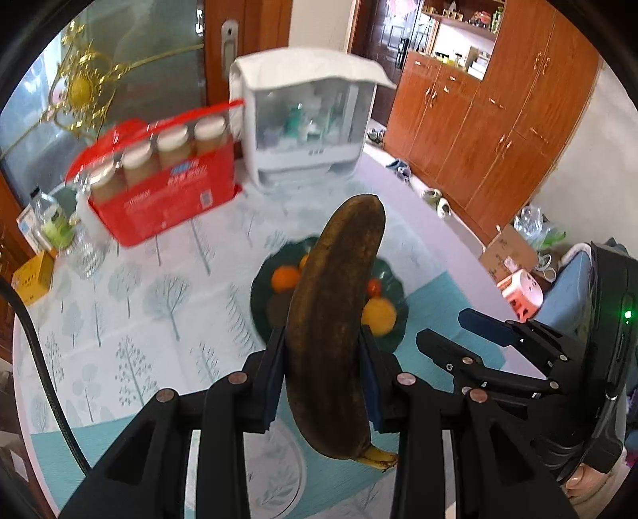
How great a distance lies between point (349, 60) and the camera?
0.331 metres

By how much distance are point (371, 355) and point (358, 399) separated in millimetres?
24

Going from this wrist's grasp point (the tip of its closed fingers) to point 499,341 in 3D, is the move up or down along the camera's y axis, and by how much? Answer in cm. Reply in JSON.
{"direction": "down", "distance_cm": 2.2}

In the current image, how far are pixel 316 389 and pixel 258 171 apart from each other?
17.63 inches

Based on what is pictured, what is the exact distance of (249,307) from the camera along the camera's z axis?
1.202ft

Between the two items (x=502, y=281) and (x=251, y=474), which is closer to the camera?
(x=251, y=474)

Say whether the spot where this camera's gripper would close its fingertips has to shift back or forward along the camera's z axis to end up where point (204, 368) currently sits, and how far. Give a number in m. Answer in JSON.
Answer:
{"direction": "forward", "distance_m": 0.174}

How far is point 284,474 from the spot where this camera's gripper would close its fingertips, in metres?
0.260

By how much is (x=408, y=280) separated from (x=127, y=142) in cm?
53.5

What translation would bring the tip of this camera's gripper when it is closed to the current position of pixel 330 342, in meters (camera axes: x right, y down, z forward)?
(0.006, -0.005, -0.032)

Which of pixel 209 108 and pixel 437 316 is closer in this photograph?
pixel 209 108

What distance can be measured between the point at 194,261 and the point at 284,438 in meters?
0.323

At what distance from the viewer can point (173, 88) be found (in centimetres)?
36.6

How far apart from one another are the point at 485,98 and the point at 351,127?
145.6 centimetres

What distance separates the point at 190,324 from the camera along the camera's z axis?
337mm

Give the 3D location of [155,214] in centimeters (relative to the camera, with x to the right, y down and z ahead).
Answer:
(-30.1, -10.3, 37.6)

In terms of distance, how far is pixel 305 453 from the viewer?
25.8 cm

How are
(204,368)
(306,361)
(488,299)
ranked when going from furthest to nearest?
(488,299) → (204,368) → (306,361)

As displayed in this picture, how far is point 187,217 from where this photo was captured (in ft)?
1.432

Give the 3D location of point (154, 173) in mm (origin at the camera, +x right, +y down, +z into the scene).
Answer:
(-264, -157, 312)

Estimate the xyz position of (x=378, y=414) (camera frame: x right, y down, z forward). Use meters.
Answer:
(0.019, 0.046, 0.067)

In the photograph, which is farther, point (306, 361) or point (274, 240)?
point (274, 240)

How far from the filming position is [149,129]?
267 millimetres

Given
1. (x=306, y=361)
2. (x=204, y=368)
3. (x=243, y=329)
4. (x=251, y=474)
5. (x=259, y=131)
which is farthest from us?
(x=259, y=131)

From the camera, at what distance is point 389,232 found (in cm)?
48.5

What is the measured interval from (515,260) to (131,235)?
1.791 m

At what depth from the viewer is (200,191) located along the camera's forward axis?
407 millimetres
